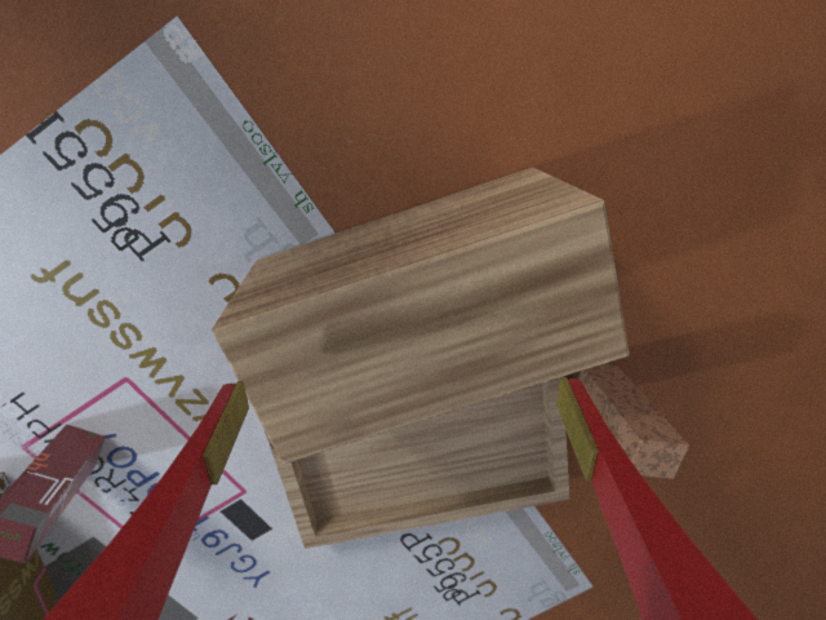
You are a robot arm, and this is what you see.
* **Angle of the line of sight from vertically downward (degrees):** 23 deg
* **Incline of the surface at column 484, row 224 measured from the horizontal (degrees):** 90 deg
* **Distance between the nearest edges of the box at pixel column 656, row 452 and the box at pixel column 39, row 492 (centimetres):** 22.3 centimetres
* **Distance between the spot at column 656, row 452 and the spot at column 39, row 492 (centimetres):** 24.1 centimetres
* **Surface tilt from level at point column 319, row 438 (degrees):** 0 deg
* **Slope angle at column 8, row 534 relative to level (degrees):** 0 deg
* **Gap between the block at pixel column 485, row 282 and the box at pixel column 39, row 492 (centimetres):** 10.2 centimetres
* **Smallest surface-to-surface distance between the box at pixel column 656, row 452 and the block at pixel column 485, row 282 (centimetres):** 4.3 centimetres
